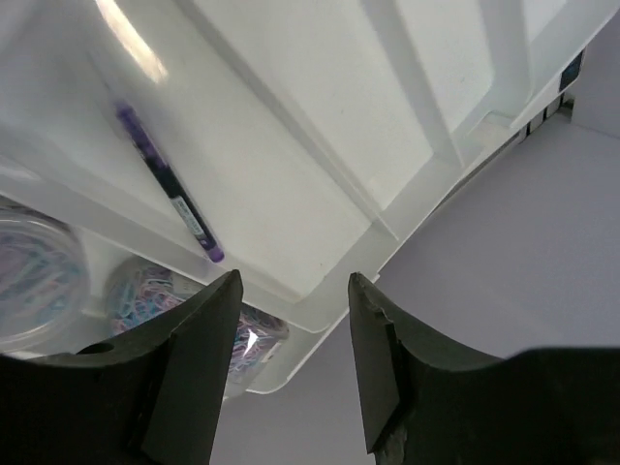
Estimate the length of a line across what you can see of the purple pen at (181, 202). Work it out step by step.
Physical size ≈ 11.2 cm
Edges: (117, 102), (218, 260)
Apparent size = √((218 − 117)² + (260 − 102)²) = 188 px
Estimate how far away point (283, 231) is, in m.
0.279
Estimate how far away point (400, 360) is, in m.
0.069
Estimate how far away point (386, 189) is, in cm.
31.9
